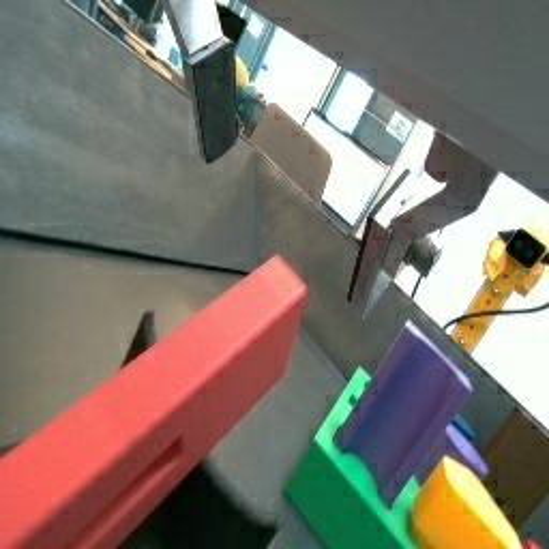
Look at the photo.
> Check whether the distance from the camera to the spot at (155, 318) is below 58cm.
A) Yes B) No
A
> which one closer to camera, the spot at (397, 125) or the spot at (258, 88)?
A) the spot at (258, 88) B) the spot at (397, 125)
B
> How far back from the spot at (39, 71) is the spot at (245, 168) along the optical axis?
A) 32cm B) 21cm C) 13cm
A
> The spot at (245, 346) closer than the spot at (376, 425)?
A) Yes B) No
A
> Distance, the spot at (245, 168) to the spot at (258, 88)?
A) 879cm B) 475cm
B
